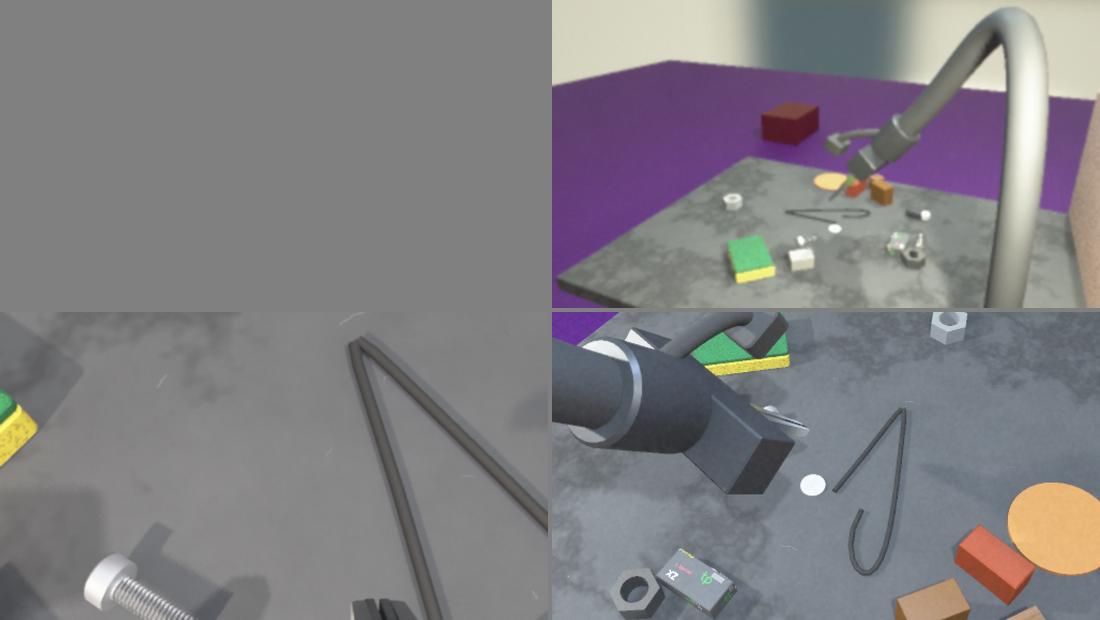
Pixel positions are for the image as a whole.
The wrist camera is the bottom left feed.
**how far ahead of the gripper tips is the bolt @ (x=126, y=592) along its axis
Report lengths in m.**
0.060

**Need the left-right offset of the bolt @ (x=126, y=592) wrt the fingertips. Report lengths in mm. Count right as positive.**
-73

